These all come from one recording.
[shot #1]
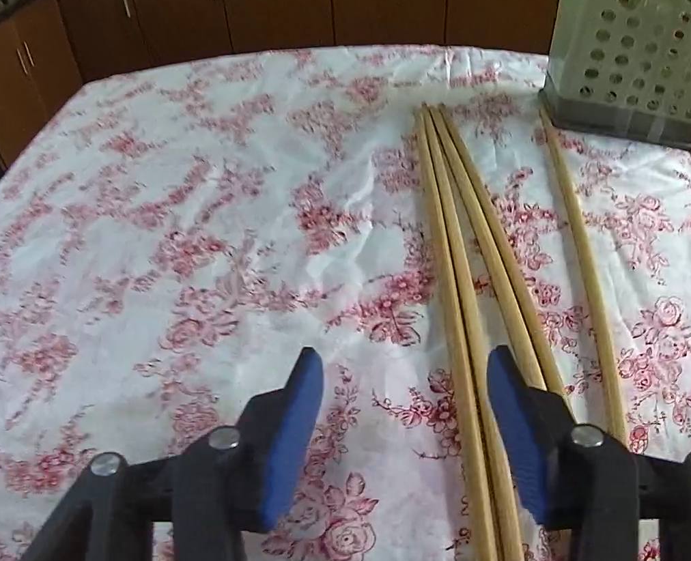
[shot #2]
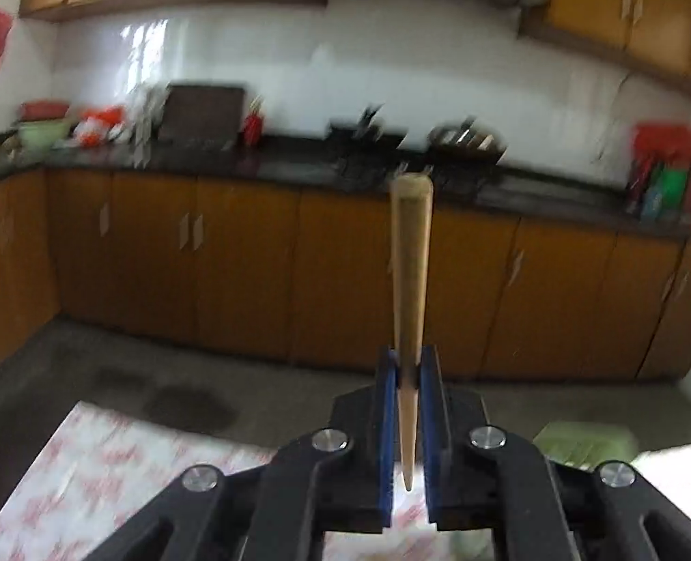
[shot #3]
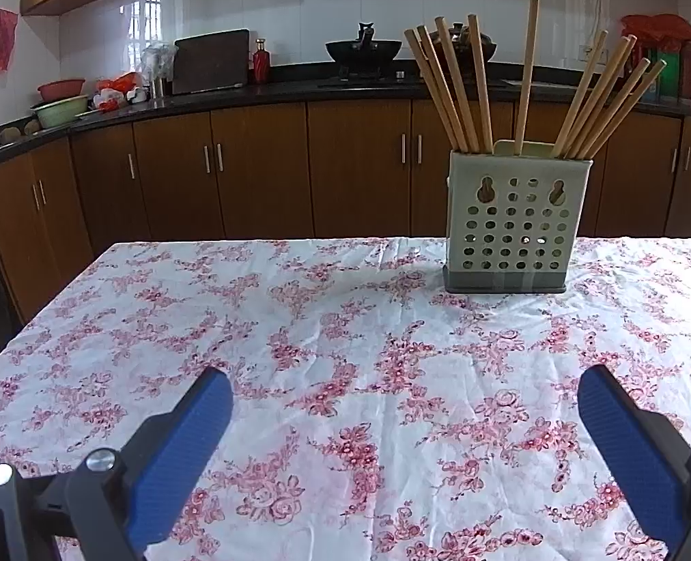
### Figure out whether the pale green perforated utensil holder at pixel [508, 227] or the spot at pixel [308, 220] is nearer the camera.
the pale green perforated utensil holder at pixel [508, 227]

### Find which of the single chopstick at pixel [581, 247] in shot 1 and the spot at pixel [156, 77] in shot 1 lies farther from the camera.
the spot at pixel [156, 77] in shot 1

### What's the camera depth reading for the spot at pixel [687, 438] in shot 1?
~11.8 centimetres

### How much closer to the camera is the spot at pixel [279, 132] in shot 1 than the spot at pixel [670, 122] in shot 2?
135.7 centimetres

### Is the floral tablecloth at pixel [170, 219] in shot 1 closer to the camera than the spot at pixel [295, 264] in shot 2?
yep

